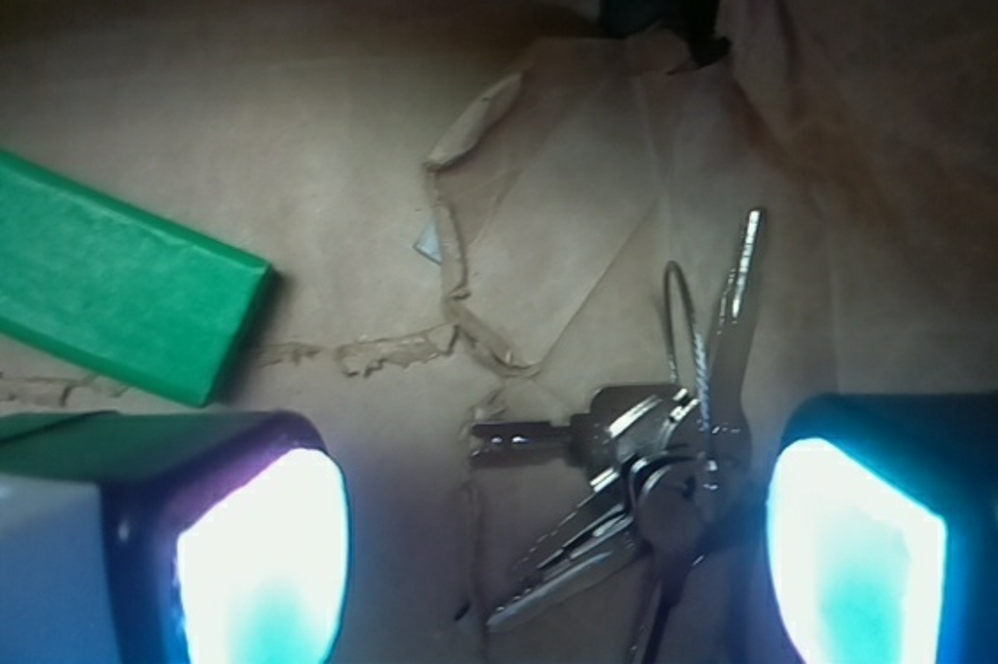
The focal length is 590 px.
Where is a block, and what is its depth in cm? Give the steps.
Position in the image: (116, 290)
Endpoints: (74, 361), (137, 209)
Apparent span = √((137 − 74)² + (361 − 209)²) = 165 px
Actual span ≈ 2.9 cm
Depth = focal length × actual span / apparent span = 590 × 2.9 / 165 = 10.4 cm
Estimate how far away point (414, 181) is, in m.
0.13
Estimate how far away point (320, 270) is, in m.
0.12
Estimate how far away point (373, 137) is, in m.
0.13
